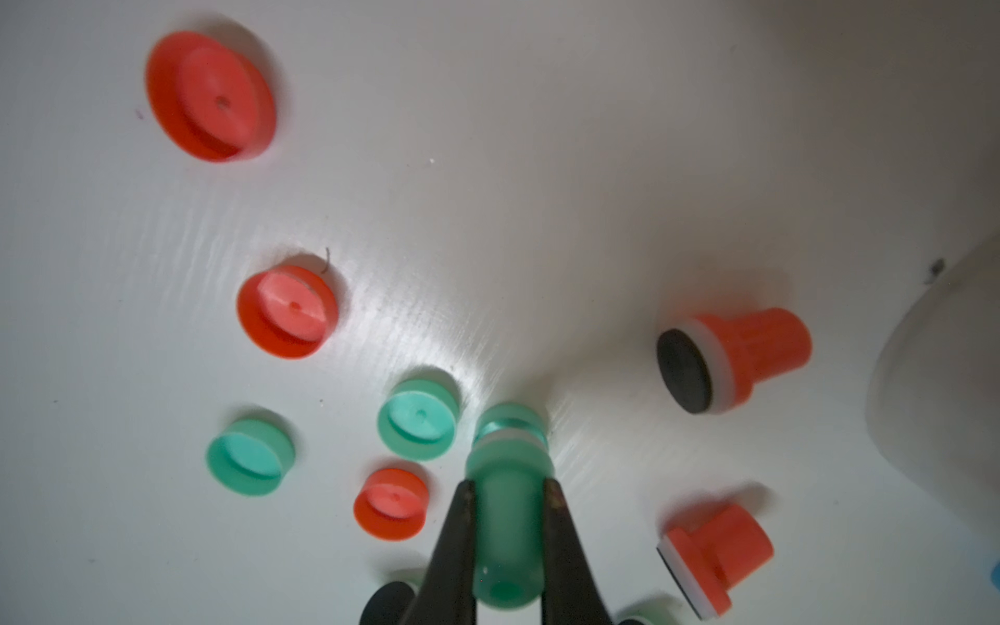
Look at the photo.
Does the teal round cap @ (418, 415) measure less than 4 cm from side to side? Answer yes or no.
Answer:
yes
